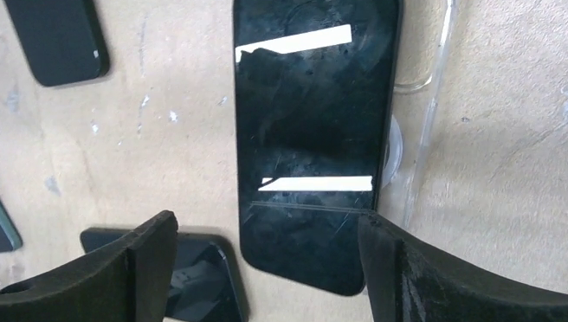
### How far is point 474,115 from me, looking through this camera?
6.1 inches

### From where this photo was taken, how far away is point 480,3?
5.6 inches

### Which of the two, point 244,16 or point 136,284, is further from the camera?
point 244,16

### I'm checking: point 340,205 further than 5 inches from the camera?
yes

### What's the distance to point 461,40 from the camera position?
5.8 inches

### i need the depth for point 547,5
5.3 inches

